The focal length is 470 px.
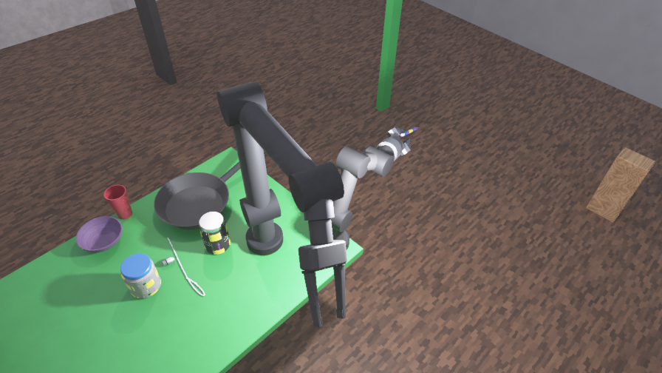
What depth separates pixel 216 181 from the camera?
63.06 inches

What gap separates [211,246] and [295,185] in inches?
20.31

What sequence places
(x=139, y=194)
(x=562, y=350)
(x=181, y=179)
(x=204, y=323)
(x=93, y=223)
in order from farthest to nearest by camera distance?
1. (x=139, y=194)
2. (x=562, y=350)
3. (x=181, y=179)
4. (x=93, y=223)
5. (x=204, y=323)

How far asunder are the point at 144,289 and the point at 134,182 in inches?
56.84

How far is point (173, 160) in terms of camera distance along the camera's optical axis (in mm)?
2704

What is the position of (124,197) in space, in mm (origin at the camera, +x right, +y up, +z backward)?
(-643, -33, -1461)

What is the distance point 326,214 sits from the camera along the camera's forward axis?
100.1 centimetres

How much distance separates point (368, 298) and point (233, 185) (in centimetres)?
85.1

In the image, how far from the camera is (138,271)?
1.258 m

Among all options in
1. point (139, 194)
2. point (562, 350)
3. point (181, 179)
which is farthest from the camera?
point (139, 194)

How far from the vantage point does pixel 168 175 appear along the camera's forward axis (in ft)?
8.607

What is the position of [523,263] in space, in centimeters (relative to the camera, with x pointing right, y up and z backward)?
(91.9, -36.5, -223.9)

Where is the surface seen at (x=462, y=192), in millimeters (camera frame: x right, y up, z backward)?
(716, -30, -2559)

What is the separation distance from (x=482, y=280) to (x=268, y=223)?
1235 mm

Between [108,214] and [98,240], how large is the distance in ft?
3.452

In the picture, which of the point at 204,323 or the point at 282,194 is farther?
the point at 282,194

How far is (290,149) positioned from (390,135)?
0.550 meters

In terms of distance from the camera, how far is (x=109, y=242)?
1.451 meters

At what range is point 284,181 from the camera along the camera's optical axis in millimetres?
2598

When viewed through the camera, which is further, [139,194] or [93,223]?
[139,194]

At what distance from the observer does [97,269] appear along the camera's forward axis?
138.6cm

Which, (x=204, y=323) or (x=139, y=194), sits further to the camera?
(x=139, y=194)

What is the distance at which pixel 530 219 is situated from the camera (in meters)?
2.429
